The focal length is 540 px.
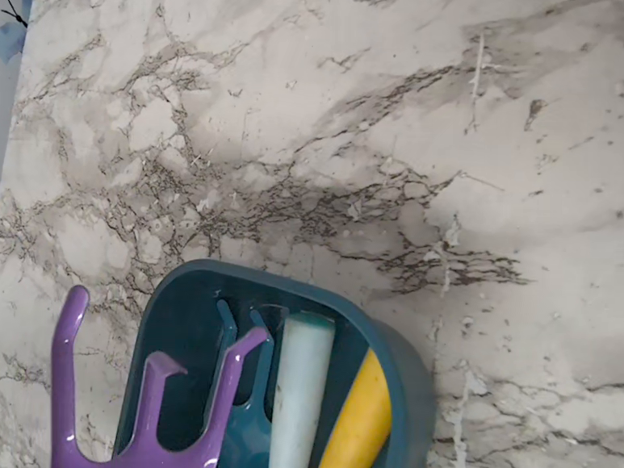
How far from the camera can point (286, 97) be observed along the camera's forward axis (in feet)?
1.180

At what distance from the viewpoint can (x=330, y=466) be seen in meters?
0.263

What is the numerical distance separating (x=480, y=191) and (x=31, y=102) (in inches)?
18.73

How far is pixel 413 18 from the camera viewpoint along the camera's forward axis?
32.1 cm

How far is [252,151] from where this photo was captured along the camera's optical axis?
36.8 centimetres

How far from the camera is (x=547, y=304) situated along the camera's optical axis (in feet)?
0.875

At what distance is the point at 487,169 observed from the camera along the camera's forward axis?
0.288 metres

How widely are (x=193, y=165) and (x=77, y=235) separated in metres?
0.150

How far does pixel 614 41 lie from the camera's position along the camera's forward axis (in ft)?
0.884

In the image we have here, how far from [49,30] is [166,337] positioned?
0.417 m

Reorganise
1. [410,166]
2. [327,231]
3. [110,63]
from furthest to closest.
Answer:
[110,63] → [327,231] → [410,166]

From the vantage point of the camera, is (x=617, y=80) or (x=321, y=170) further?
(x=321, y=170)

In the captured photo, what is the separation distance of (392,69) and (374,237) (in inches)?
3.47

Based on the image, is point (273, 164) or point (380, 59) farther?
point (273, 164)

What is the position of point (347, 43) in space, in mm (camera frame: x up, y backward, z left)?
(106, -340, -17)

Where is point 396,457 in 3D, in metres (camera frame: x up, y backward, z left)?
(-0.080, -0.220, -0.029)

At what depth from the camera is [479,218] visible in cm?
28.6

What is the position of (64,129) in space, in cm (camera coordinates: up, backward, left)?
(9.9, -50.1, 24.8)

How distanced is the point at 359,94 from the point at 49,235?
1.083 feet

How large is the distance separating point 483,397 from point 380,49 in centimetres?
18.0

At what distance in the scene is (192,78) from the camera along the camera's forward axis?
40.9 cm

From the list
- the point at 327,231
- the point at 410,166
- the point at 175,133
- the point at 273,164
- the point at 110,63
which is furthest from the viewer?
the point at 110,63

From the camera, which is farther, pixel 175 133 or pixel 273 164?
pixel 175 133
